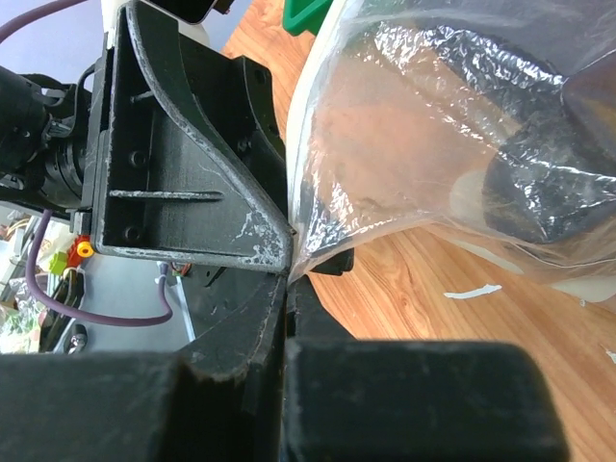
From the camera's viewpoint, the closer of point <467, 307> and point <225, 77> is point <225, 77>.
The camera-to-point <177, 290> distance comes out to 19.2 inches.
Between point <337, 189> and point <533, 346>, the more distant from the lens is point <533, 346>.
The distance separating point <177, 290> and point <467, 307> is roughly 13.9 inches.
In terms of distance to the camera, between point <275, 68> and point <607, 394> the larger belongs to point <275, 68>.
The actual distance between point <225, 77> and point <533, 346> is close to 7.9 inches.
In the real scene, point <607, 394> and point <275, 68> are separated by 17.4 inches, point to point.
